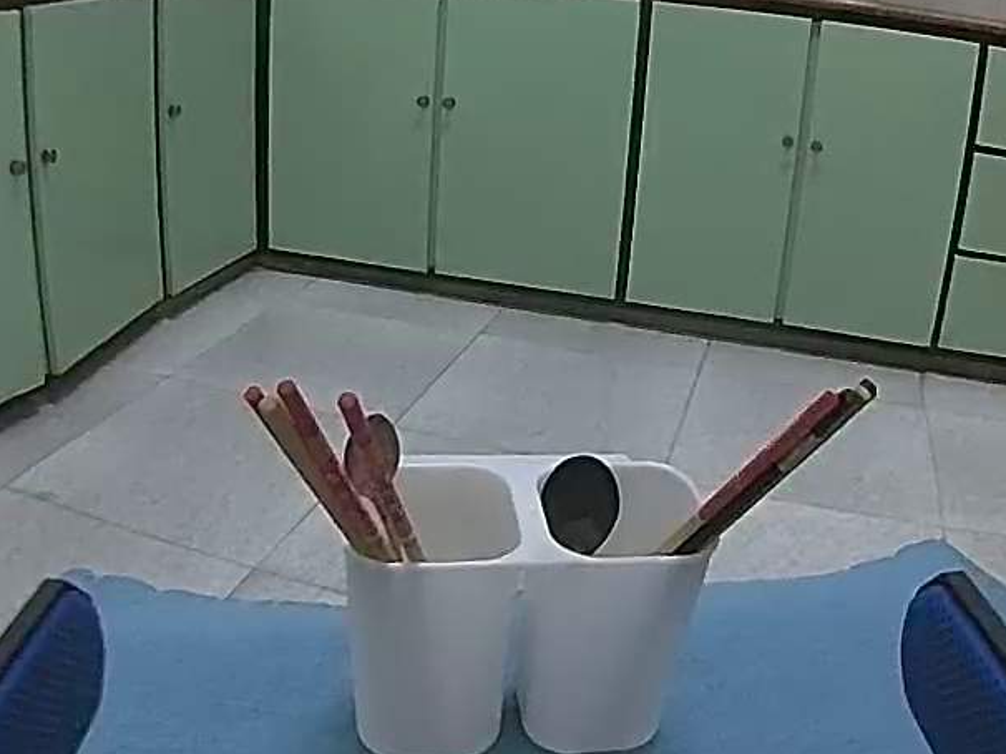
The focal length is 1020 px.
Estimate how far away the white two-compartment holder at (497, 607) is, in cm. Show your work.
Physical span ≈ 14.0 cm
Edges: (349, 608), (693, 608)
Apparent span = 693 - 349 = 344 px
Distance = focal length × physical span / apparent span = 1020 × 14.0 / 344 = 41.5 cm
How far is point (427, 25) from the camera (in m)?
2.27
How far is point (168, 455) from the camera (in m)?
1.66
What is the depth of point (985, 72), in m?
1.91
